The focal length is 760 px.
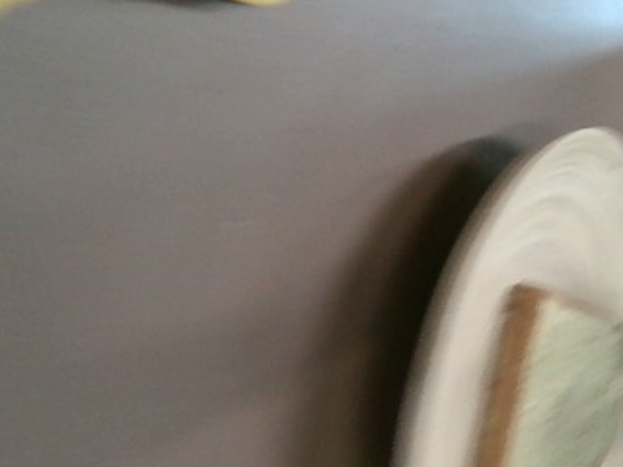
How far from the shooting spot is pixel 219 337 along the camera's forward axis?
249 millimetres

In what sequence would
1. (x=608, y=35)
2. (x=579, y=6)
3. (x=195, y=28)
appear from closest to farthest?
(x=195, y=28)
(x=579, y=6)
(x=608, y=35)

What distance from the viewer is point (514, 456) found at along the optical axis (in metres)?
0.37

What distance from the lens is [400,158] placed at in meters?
0.32

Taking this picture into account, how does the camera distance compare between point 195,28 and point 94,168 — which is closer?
point 94,168

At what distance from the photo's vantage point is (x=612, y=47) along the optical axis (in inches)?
18.84

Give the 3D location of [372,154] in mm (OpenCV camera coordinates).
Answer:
(25, -31, 302)

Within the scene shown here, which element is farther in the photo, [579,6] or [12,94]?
[579,6]

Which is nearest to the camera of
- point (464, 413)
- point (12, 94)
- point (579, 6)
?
point (12, 94)

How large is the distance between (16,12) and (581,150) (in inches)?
11.13

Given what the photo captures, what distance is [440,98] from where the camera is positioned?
0.33 meters

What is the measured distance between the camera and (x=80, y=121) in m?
0.21

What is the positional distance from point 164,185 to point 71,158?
3.0cm

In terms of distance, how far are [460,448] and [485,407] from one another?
1.16 inches

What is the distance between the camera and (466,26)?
13.50 inches

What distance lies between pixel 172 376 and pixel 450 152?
172mm

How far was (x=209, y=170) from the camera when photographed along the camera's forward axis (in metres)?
0.24

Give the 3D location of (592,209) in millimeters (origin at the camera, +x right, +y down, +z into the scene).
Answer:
(163, -14, 427)

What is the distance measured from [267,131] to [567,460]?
0.30 m

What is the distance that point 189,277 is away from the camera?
0.782 ft

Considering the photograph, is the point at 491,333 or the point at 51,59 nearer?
the point at 51,59

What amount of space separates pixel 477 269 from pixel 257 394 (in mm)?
108

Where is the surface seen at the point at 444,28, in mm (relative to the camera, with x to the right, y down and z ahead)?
(58, -87, 329)
